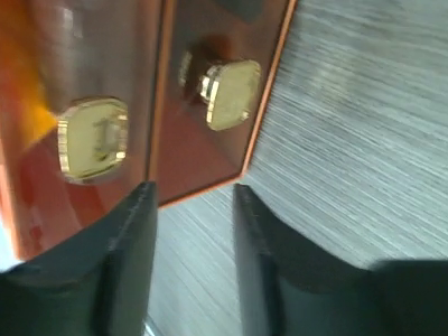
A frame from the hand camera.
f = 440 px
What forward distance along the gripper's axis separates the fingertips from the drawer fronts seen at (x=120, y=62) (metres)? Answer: ~0.058 metres
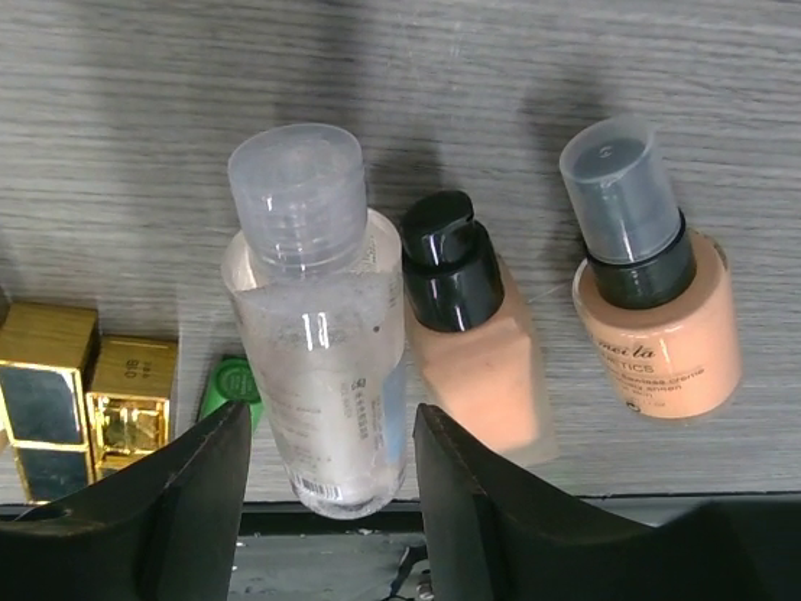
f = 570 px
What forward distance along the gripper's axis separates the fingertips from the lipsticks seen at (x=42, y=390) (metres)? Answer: ~0.005 metres
